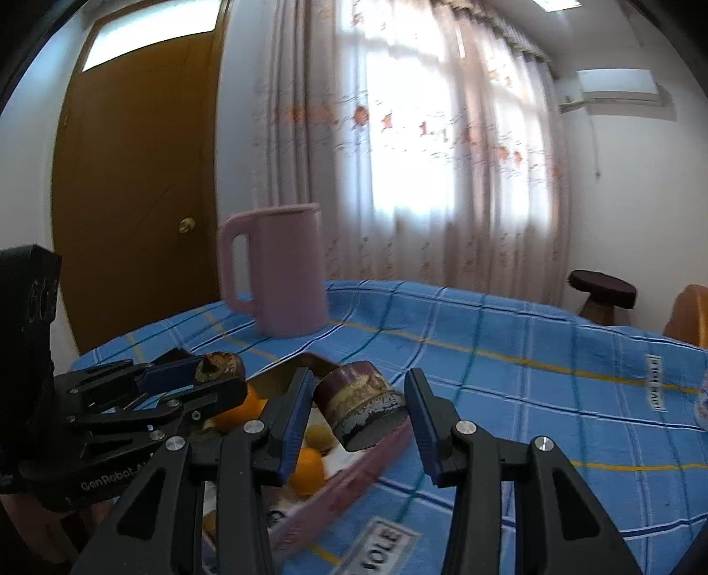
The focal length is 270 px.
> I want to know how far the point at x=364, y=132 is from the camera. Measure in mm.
963 millimetres
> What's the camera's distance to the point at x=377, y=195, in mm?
1090 millimetres
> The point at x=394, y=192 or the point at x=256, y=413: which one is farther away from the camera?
The point at x=394, y=192
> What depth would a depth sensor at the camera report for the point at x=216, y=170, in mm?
894 millimetres
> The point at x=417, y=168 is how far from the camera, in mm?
1154 millimetres
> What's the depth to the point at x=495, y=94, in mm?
1156 millimetres
